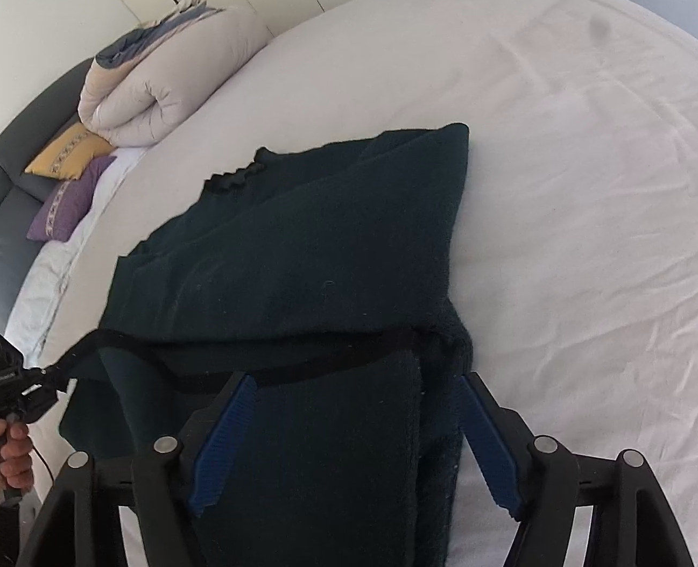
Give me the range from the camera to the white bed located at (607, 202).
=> 13.8 centimetres
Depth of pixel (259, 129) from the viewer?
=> 45.3 centimetres
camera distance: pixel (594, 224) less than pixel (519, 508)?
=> no
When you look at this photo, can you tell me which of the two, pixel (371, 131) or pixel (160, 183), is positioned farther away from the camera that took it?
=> pixel (160, 183)
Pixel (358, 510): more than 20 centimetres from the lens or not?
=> no
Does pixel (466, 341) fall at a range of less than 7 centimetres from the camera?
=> no
